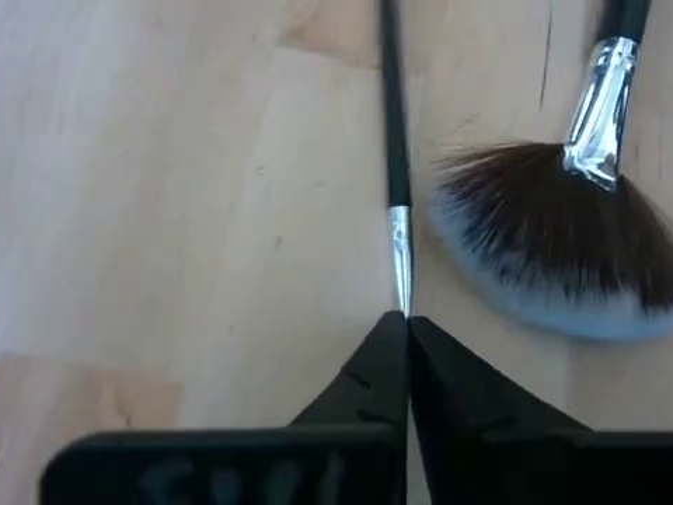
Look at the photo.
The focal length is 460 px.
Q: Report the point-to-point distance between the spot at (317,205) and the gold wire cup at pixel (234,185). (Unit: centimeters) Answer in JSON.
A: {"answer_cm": null}
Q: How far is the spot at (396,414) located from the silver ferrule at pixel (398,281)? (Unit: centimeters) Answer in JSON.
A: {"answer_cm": 4.0}
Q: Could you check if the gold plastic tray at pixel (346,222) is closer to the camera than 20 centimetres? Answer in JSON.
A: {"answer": null}
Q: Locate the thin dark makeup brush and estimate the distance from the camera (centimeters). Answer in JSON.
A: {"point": [394, 155], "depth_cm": 10.5}
